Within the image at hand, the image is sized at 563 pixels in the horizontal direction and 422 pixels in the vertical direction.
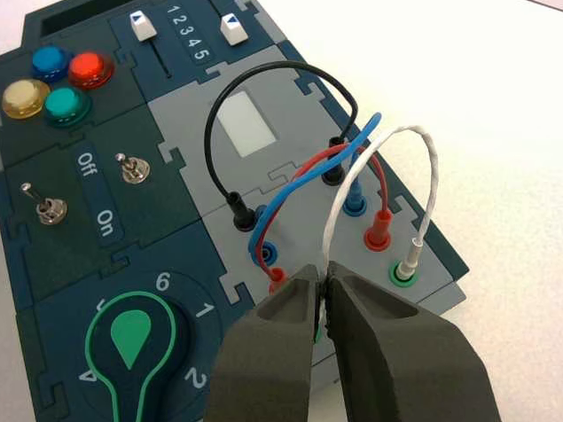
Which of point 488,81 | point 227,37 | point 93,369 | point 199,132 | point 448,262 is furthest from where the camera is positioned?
point 488,81

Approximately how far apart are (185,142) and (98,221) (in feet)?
0.23

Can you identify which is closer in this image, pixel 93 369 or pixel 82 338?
pixel 93 369

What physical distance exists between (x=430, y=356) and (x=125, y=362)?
0.463 feet

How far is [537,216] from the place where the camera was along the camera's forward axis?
282mm

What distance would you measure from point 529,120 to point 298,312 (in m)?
0.33

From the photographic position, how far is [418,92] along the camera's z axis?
34.4cm

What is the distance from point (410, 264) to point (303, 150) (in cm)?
9.5

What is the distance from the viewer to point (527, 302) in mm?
257

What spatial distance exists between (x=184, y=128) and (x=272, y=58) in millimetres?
78

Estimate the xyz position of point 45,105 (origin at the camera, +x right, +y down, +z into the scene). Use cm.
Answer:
(-15.6, -7.0, 25.5)

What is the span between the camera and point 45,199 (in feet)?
0.73

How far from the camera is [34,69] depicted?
274mm

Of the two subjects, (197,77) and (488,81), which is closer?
(197,77)

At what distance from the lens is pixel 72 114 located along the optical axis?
253 millimetres

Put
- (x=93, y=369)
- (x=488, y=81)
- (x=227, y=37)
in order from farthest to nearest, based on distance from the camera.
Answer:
(x=488, y=81) → (x=227, y=37) → (x=93, y=369)

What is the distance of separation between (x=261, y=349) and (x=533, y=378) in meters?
0.25

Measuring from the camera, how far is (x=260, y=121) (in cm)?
24.2

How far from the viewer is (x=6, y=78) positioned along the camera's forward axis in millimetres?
283

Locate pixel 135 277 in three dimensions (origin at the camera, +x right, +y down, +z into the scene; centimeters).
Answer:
(-7.8, 3.5, 20.5)

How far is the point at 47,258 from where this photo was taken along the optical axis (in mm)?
217

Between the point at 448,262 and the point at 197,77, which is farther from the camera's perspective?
the point at 197,77

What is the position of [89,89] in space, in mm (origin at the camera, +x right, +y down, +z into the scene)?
(-133, -85, 268)
